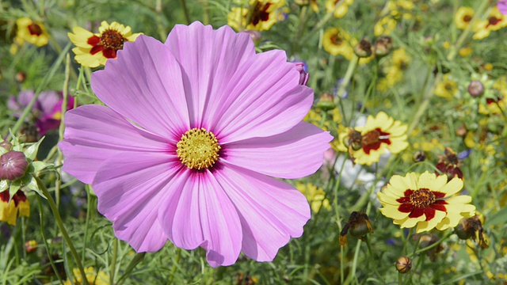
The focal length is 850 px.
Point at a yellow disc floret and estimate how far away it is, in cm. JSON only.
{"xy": [198, 149], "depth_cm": 26.2}
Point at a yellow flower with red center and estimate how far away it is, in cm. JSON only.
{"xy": [425, 202], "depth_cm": 27.1}
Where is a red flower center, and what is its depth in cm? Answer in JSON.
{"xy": [375, 140], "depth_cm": 32.9}
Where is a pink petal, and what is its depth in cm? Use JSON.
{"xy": [282, 152], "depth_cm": 26.1}
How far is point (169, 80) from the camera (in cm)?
25.7
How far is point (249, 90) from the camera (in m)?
0.261
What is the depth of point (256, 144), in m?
0.268
